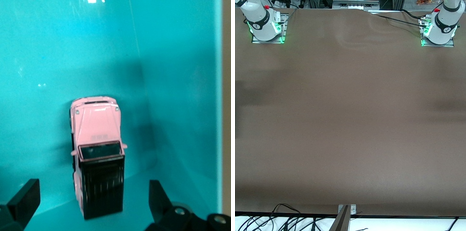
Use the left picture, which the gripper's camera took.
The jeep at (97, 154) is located 1.1 in from the end effector's fingertips.
